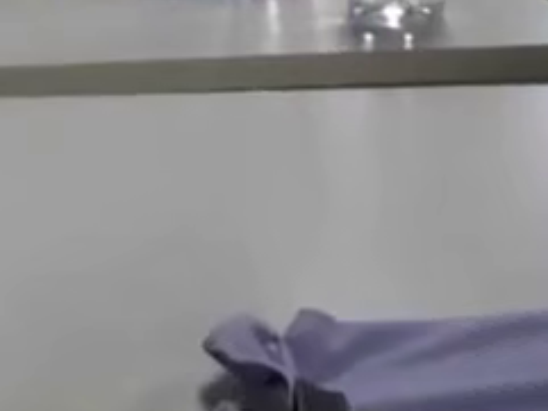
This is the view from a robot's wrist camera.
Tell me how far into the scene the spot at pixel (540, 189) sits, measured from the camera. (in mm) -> 338
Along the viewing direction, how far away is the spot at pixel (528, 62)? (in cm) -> 49.8
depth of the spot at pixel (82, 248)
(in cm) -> 29.8
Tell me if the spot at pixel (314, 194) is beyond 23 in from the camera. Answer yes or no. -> no
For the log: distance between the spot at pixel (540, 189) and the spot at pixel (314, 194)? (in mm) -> 100
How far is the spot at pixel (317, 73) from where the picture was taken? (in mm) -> 491
